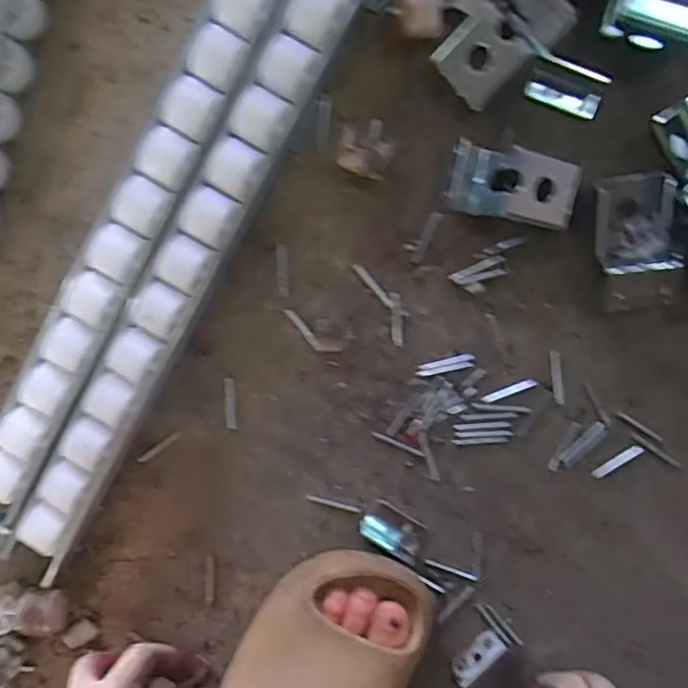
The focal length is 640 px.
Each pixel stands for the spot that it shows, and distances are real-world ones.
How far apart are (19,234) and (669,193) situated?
1.467 ft

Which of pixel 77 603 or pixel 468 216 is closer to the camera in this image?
pixel 468 216

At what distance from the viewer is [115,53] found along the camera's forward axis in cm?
44.4

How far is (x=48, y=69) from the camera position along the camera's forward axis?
44.8cm

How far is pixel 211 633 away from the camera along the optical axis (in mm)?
489

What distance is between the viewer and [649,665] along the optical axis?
1.501ft

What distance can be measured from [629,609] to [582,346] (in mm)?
196

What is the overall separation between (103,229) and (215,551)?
248mm

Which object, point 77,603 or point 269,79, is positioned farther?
point 77,603

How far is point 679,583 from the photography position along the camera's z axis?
17.96 inches

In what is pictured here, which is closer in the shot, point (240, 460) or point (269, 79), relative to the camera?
point (269, 79)

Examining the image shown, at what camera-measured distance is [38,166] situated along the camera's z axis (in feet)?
1.50

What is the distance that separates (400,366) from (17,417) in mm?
268

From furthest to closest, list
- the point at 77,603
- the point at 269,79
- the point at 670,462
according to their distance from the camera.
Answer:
the point at 77,603, the point at 670,462, the point at 269,79

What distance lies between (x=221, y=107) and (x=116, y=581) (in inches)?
14.23

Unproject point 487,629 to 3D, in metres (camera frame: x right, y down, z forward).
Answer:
(0.105, 0.209, 0.465)

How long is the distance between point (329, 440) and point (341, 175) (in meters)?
0.19

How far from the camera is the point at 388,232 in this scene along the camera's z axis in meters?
0.44

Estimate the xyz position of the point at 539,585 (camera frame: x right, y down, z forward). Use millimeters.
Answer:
(143, 177, 466)

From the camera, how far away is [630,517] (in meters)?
0.45

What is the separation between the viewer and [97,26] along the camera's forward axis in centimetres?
44.1

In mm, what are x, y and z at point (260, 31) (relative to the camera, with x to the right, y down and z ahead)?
(-53, -198, 402)

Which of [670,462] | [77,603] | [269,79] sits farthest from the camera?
[77,603]
